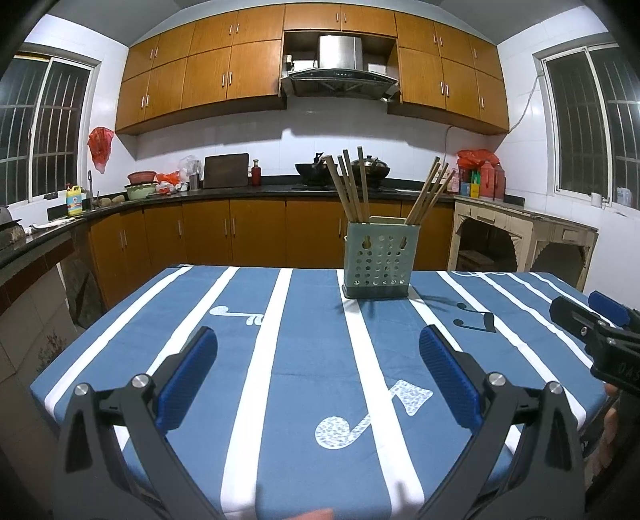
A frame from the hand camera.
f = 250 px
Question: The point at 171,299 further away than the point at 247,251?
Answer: No.

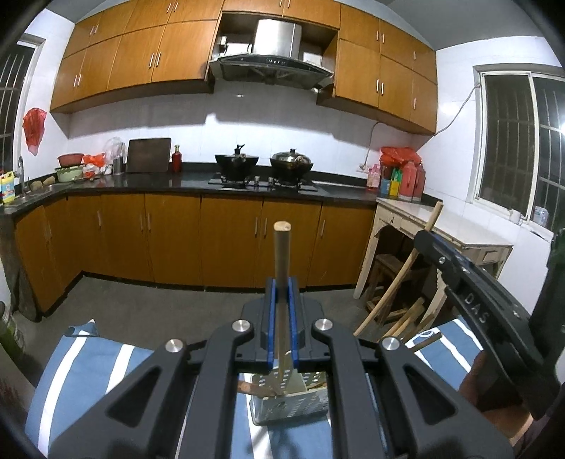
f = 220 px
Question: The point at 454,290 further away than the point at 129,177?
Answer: No.

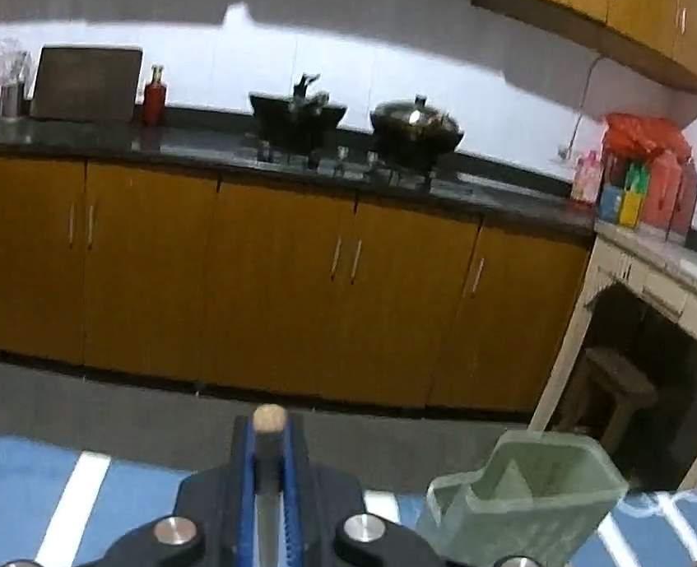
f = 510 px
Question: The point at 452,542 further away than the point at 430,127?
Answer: No.

